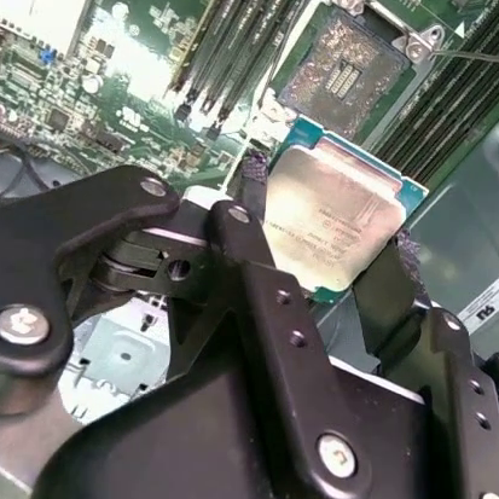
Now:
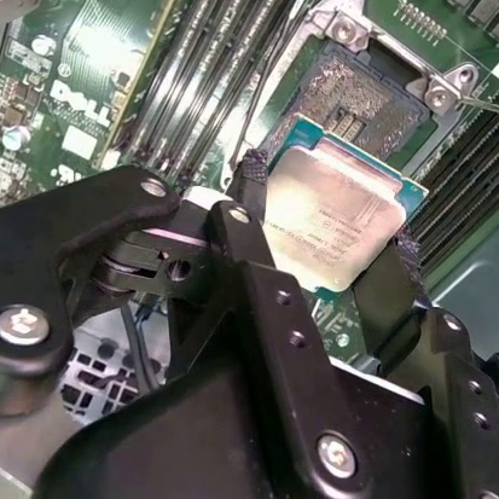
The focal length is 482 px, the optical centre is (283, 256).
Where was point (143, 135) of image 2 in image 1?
[192, 81]
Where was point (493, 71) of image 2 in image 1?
[456, 31]
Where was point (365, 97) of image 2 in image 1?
[361, 50]
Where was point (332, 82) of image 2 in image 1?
[337, 39]
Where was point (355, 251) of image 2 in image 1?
moved
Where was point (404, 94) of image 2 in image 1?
[390, 48]
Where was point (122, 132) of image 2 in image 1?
[179, 75]
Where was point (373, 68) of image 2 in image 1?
[367, 28]
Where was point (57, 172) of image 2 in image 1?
[121, 112]
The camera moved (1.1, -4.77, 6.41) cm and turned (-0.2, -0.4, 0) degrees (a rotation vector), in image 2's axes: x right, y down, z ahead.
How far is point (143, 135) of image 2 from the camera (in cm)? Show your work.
Same point in image 1: (192, 81)
Lens distortion: small
Corrected for the turn = (192, 81) rotated by (0.2, 0.4, 0) degrees = (195, 79)
Shift in y = 79 - 135 = -56 px
Pixels from centre = 79 - 256 = -177 px
Depth = (focal length * move down - pixels from centre * move ahead) / shift = (482 * (-4.77) - (-177) * 6.41) / (-56) = (-2299.14 - (-1134.57)) / (-56) = -1164.57 / (-56) = 20.8 cm
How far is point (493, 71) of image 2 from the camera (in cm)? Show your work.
Same point in image 1: (456, 31)
Lens distortion: small
Corrected for the turn = (456, 31) rotated by (0.2, 0.4, 0) degrees = (460, 28)
Shift in y = 28 - 71 = -43 px
Pixels from centre = 28 - 256 = -228 px
Depth = (focal length * move down - pixels from centre * move ahead) / shift = (482 * (-4.77) - (-228) * 6.41) / (-43) = (-2299.14 - (-1461.48)) / (-43) = -837.66 / (-43) = 19.5 cm
